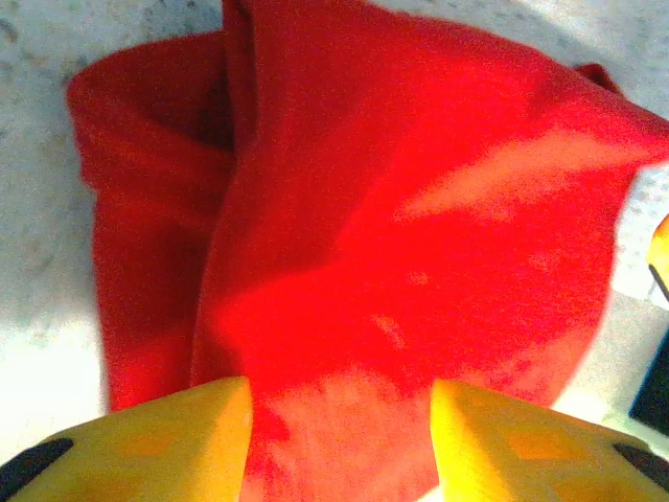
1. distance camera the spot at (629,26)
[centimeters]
~21.6 cm
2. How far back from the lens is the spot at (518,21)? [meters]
~0.162 m
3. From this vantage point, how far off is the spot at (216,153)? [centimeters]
~10.1 cm
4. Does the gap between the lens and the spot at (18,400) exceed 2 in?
Yep
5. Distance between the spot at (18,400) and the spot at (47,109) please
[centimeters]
~7.1 cm
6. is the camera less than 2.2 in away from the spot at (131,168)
Nope
